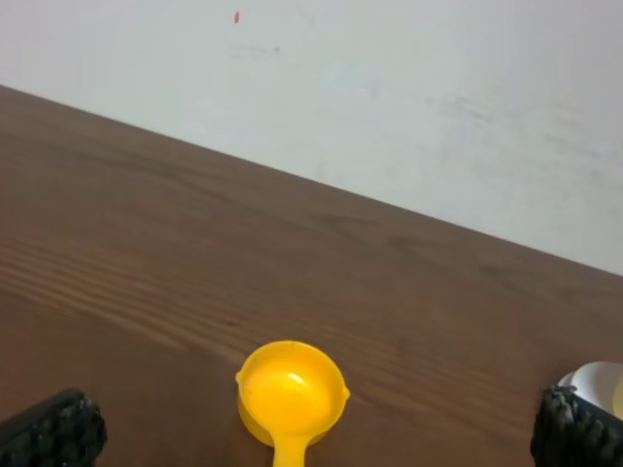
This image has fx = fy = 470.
Looking at the image, how far left or right of the fingertips is the yellow scoop @ 295,394 (metres)? Format: JSON Positive means right.
Answer: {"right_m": -0.017}
how far forward must the claw go to be level with the yellow scoop @ 295,394
[metres] Format: JSON
Answer: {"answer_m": 0.162}
